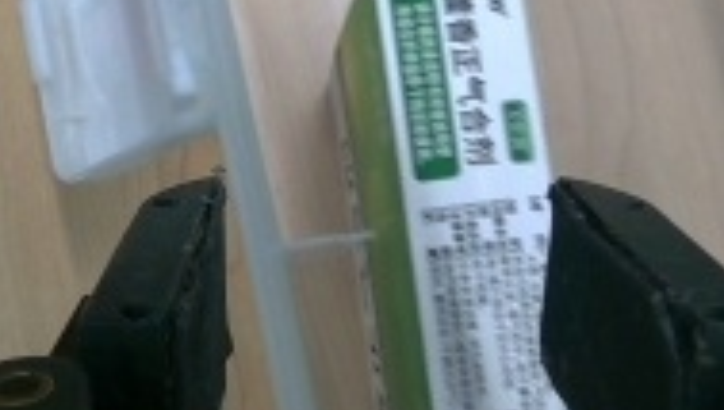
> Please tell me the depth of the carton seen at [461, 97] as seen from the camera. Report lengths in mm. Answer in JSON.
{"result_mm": 152}
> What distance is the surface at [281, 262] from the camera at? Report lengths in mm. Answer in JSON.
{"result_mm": 241}
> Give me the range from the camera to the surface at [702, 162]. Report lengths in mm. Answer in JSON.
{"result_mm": 257}
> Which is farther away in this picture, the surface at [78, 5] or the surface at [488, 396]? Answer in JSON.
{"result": "surface at [78, 5]"}
